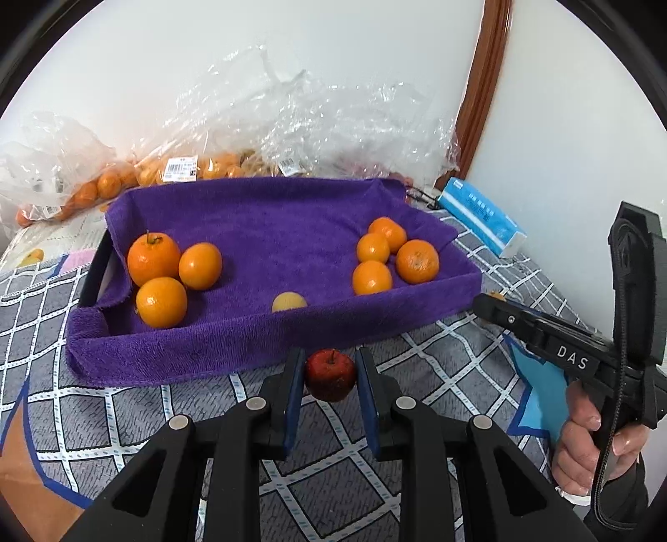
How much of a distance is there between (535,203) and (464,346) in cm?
51.5

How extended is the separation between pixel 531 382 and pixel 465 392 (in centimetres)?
9.1

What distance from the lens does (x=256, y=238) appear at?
9.24 inches

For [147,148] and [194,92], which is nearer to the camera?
[194,92]

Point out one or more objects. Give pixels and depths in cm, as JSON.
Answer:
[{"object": "purple towel-lined tray", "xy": [209, 342], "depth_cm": 11.6}, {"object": "small red apple", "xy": [330, 374], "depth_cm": 10.3}]

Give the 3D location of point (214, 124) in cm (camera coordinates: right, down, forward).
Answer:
(-16.9, -24.3, 29.3)

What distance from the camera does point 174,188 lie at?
227 mm

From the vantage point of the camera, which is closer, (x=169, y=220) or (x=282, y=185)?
(x=169, y=220)

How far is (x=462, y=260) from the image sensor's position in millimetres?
239

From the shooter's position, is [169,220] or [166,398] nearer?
[166,398]

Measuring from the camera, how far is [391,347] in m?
0.180

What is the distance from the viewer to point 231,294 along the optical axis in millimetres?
178

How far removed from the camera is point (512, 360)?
190 mm

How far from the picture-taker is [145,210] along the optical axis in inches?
8.23

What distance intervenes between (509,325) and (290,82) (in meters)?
0.469

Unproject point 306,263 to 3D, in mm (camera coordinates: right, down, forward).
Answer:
(-20, -23, 222)

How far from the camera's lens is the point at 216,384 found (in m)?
0.128

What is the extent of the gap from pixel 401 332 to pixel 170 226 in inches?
9.50
